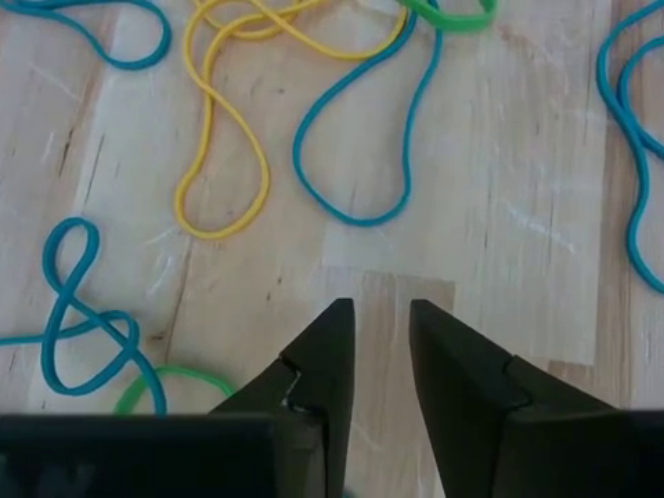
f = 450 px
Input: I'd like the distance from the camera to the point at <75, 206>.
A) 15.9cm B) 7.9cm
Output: A
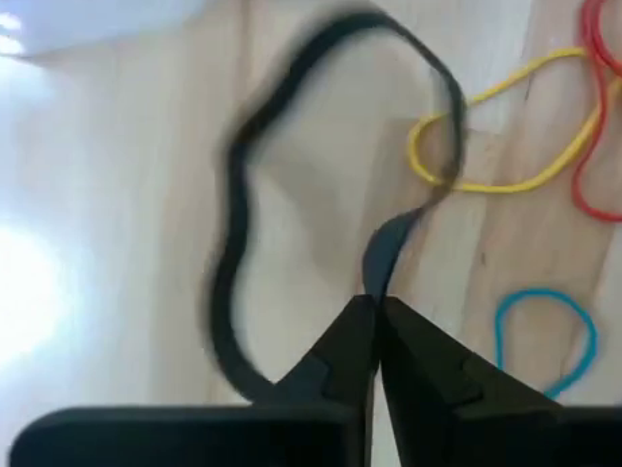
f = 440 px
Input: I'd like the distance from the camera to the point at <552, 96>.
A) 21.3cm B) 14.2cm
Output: B
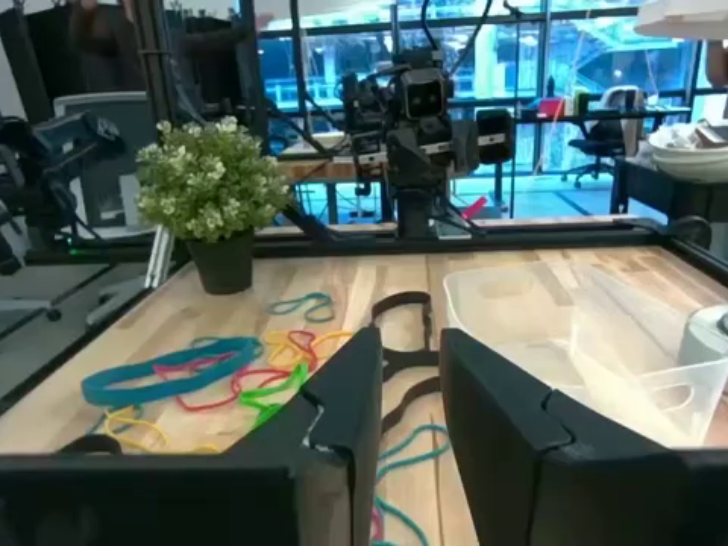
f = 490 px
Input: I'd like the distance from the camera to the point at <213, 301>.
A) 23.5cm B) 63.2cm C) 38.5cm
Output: B
